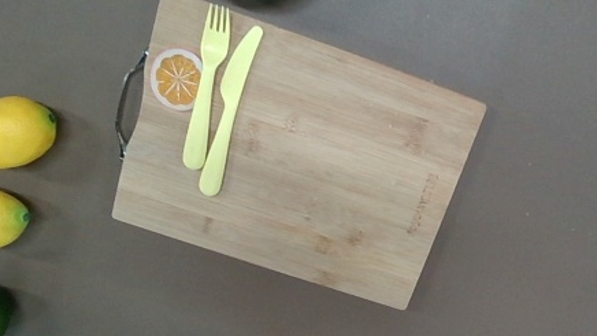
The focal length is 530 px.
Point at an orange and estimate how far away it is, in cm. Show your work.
Position in the image: (177, 66)
Endpoints: (169, 107), (180, 48)
Size in pixels = √((180 − 169)² + (107 − 48)²) = 60 px
Actual size ≈ 5.7 cm
Distance = focal length × actual size / size in pixels = 530 × 5.7 / 60 = 50.4 cm
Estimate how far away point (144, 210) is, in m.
0.548
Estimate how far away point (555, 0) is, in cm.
51.3
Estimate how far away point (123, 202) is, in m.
0.546
